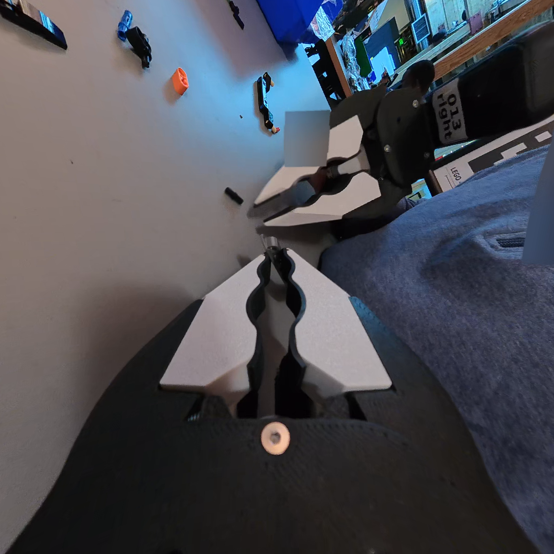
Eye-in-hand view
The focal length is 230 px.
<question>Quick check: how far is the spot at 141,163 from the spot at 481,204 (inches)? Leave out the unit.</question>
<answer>11.6</answer>
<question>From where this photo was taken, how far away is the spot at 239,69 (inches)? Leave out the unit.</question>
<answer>10.2</answer>
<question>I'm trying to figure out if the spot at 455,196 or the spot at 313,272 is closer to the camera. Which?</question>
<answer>spot at 313,272</answer>
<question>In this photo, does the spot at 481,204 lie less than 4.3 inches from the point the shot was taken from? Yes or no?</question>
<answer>no</answer>
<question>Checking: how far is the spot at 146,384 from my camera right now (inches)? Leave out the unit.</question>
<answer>2.5</answer>
